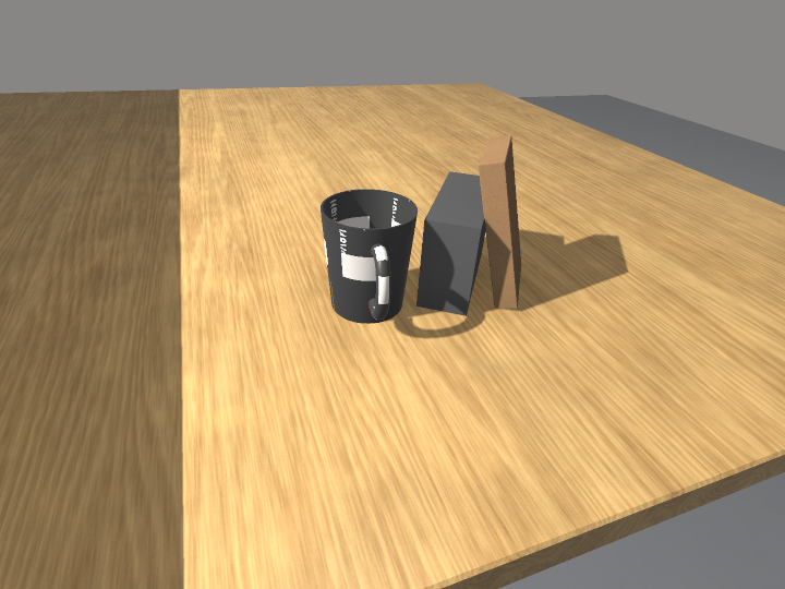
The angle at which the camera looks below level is 34°.
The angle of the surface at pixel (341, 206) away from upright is 4°.
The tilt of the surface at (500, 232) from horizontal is 90°.
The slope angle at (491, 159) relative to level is 14°.
